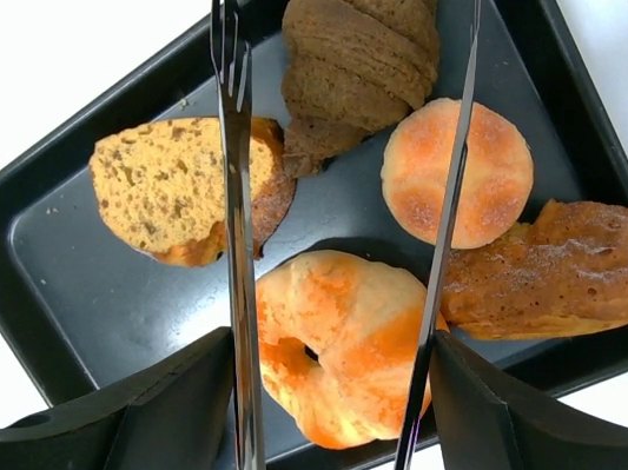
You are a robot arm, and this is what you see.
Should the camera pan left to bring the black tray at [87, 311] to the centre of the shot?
yes
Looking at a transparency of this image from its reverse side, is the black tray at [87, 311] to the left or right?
right
